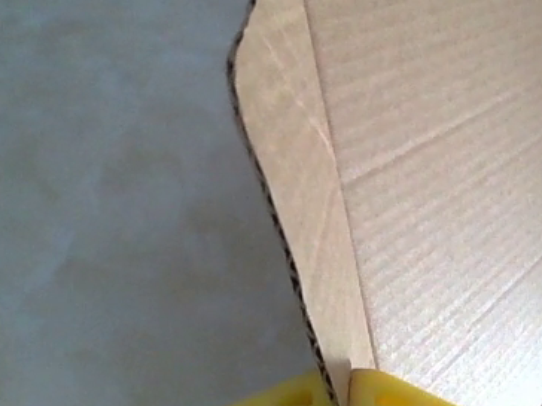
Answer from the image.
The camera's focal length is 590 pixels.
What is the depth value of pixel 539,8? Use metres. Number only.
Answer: 0.144
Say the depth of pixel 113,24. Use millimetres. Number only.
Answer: 250
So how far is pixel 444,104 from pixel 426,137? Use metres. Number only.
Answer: 0.009
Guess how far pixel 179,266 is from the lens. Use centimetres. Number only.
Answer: 21.2
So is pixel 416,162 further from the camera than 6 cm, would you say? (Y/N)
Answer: Y
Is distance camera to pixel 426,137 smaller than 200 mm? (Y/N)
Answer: Y
